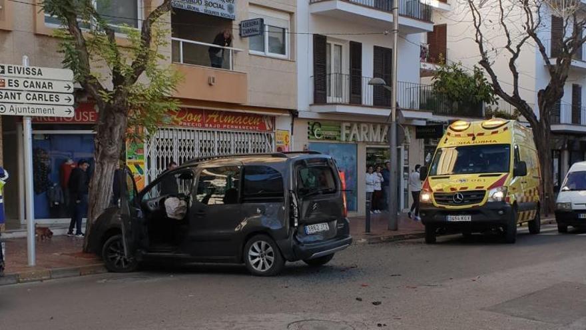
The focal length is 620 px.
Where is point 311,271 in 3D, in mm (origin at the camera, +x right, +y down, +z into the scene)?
(307, 1723, 10047)

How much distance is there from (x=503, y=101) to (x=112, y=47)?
72.5ft

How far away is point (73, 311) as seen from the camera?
7.33 metres

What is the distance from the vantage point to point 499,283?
8789 mm

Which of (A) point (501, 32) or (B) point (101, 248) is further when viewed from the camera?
(A) point (501, 32)

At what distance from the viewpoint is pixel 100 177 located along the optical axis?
1160 centimetres

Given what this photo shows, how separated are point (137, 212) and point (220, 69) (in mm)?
8260

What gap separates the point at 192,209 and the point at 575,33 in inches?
683

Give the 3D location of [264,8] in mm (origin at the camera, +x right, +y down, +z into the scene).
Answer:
(-900, -4861, 19297)

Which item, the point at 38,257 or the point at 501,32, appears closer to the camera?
the point at 38,257

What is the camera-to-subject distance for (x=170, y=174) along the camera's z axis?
10.3 m

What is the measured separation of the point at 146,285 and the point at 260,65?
1101 cm

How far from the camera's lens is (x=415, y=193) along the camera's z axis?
19.7m

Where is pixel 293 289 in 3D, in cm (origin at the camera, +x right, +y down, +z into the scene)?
(1, 169, 847)

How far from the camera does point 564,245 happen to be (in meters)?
13.4

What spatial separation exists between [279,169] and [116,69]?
4049 millimetres

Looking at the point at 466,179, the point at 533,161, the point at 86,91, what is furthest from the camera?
the point at 533,161

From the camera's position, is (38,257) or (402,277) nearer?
(402,277)

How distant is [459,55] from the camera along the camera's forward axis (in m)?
31.1

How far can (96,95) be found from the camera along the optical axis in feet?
37.1

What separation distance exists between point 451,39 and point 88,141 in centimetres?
2077

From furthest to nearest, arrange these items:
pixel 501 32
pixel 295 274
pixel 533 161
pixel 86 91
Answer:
pixel 501 32, pixel 533 161, pixel 86 91, pixel 295 274

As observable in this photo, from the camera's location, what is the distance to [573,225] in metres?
16.2
